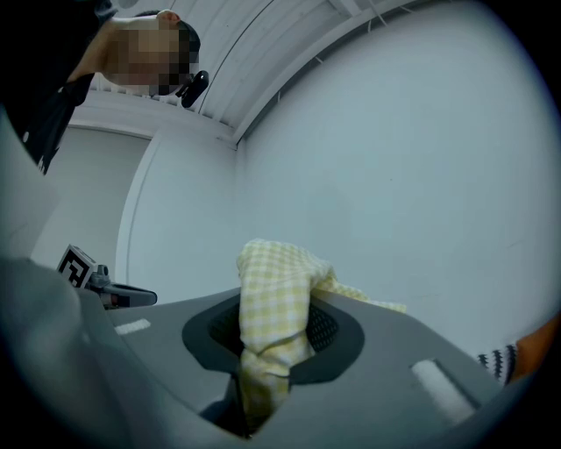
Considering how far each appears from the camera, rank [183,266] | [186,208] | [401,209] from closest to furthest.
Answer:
[401,209], [183,266], [186,208]

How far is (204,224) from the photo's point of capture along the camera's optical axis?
109.8cm

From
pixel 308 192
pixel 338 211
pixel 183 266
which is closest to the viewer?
pixel 338 211

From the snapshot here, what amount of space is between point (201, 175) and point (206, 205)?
1.088ft

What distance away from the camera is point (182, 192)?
1.030 meters

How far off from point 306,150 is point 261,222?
621 millimetres

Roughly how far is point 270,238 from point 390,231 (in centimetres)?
72.4

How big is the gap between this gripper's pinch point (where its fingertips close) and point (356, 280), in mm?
552

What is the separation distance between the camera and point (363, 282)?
47.7 cm

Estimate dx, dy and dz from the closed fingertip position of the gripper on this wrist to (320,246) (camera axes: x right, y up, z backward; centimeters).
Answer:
(20.9, -7.2, -54.9)

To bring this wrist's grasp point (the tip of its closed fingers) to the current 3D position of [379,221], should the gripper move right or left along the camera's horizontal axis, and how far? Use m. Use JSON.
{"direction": "right", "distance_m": 0.406}

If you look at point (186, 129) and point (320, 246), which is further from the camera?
point (186, 129)

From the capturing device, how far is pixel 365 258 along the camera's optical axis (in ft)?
1.597

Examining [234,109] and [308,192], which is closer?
[308,192]

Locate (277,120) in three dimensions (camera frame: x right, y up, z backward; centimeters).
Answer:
(-3.2, 97.0, -108.0)

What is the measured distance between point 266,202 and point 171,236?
827 mm

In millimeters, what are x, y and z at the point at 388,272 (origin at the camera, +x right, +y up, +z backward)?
(418, -193, -412)

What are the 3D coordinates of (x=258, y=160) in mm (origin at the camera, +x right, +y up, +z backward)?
(-223, 615, -1226)

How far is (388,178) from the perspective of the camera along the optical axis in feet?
1.465

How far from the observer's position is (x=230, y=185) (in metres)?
1.393

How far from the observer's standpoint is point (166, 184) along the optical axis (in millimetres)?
936

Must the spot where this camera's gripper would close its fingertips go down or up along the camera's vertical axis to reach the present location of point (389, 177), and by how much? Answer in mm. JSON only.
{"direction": "up", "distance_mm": 239}

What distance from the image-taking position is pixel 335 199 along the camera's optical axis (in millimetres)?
625

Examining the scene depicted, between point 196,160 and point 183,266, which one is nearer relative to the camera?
point 183,266

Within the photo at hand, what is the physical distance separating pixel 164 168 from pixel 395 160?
1.663m

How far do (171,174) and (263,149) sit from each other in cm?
90.9

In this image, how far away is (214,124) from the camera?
132.7 centimetres
